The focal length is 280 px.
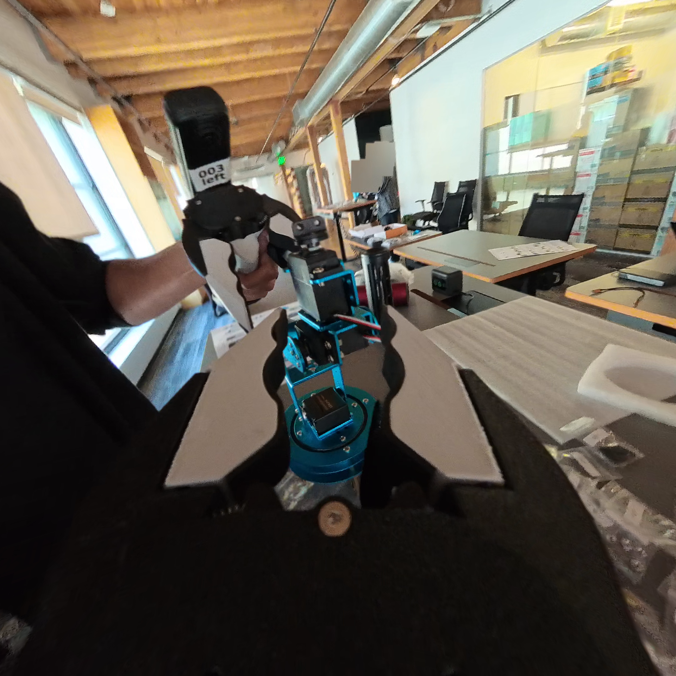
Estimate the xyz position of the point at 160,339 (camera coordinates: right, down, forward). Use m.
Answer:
(-2.253, 0.025, 3.605)

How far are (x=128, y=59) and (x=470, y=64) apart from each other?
4.796 meters

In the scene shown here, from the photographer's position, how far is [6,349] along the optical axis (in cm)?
23.6

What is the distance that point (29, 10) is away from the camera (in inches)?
108.07

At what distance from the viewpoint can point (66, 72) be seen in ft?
10.844

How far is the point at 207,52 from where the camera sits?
375.9 centimetres

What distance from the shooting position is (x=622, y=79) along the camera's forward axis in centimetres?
296.4

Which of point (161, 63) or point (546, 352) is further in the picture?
point (161, 63)

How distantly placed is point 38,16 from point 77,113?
30.01 inches

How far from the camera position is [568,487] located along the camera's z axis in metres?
0.060

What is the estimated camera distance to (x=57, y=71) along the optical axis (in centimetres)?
311.2

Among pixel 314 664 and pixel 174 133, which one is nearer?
pixel 314 664

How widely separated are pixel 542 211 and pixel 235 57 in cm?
443.6

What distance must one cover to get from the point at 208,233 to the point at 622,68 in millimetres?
4881

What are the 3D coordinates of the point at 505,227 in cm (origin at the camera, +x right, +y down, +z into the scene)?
(285.1, -187.6, 482.0)

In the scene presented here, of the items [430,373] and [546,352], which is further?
[546,352]

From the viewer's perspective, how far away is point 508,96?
404.5cm
